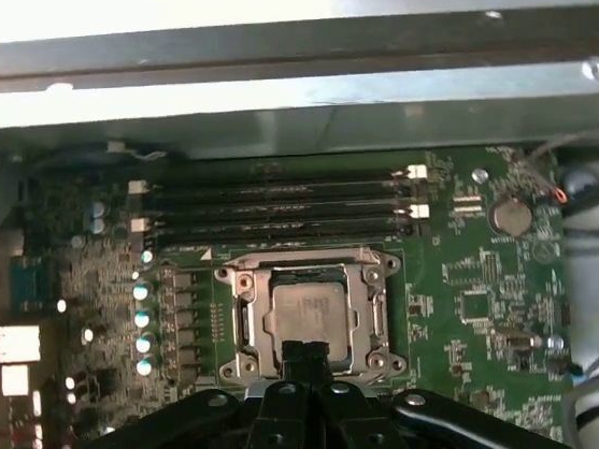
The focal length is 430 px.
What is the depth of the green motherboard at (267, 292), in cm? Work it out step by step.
Physical size ≈ 30.3 cm
Opposite edges: (12, 292), (564, 292)
Size in the image = 564 - 12 = 552 px
Depth = focal length · physical size / size in the image = 430 · 30.3 / 552 = 23.6 cm
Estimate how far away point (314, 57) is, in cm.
9.0
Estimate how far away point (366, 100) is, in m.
0.091
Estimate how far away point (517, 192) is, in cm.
23.5
